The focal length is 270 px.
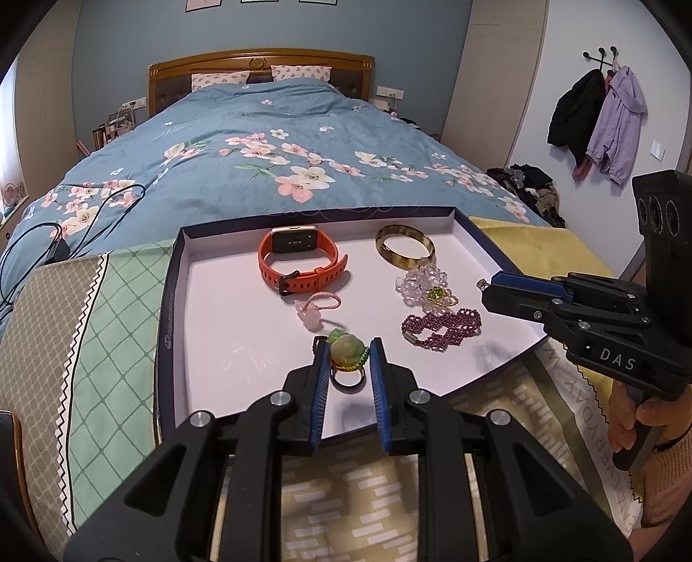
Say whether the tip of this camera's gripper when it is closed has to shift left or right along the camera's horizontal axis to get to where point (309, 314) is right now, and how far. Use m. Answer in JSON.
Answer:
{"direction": "left", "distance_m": 0.026}

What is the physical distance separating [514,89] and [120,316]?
2.346m

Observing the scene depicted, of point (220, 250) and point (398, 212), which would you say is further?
point (398, 212)

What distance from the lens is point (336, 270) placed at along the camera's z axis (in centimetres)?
20.8

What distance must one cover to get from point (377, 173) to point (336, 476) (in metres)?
0.652

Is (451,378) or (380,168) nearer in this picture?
(451,378)

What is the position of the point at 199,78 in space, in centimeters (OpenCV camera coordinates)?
(-106.2, -143.0, 126.7)

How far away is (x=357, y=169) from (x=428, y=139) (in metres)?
0.668

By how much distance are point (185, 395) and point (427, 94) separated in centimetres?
268.5

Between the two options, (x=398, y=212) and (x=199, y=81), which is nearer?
(x=398, y=212)

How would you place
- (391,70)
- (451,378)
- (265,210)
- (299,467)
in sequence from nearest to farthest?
(299,467) → (451,378) → (265,210) → (391,70)

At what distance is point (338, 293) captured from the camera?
0.209 m

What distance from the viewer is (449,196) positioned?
604mm

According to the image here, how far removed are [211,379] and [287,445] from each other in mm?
101

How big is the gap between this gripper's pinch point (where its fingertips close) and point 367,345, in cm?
5.1

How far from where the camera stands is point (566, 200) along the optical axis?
3.940ft

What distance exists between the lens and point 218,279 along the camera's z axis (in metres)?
0.200

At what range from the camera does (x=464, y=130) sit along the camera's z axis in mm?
1975

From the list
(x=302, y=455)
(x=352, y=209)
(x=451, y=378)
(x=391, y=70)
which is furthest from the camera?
(x=391, y=70)

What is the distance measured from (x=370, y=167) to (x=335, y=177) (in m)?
0.206

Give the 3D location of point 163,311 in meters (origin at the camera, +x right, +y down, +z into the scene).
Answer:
(-0.114, 0.020, 0.135)

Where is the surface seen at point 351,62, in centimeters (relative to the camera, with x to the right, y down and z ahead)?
(2.7, -169.6, 157.5)

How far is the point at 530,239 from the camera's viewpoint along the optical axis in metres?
0.338

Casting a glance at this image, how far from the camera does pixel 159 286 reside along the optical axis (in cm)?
18.5

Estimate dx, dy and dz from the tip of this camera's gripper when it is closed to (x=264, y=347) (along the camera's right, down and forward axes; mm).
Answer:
(-55, 10, 34)

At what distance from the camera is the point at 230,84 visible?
1.319 meters

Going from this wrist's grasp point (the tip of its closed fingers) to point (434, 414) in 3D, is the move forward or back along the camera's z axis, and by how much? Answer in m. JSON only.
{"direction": "back", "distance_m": 0.061}
